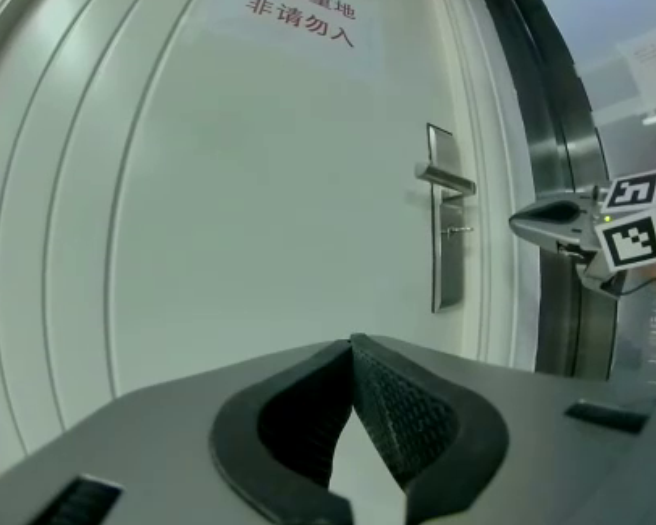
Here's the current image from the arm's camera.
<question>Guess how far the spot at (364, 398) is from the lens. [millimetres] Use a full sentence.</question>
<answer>The spot at (364, 398) appears at a camera distance of 100 mm.</answer>
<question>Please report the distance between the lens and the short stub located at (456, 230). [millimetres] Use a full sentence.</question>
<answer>The distance from the camera to the short stub located at (456, 230) is 384 mm.</answer>
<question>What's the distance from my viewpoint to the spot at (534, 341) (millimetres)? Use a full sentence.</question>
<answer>The distance between the lens and the spot at (534, 341) is 485 mm.</answer>
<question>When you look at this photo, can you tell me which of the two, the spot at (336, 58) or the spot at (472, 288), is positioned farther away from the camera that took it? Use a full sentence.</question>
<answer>For the spot at (336, 58) versus the spot at (472, 288), the deeper object is the spot at (472, 288).</answer>
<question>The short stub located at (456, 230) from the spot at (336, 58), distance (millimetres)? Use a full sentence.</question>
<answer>The direct distance between the short stub located at (456, 230) and the spot at (336, 58) works out to 350 mm.</answer>
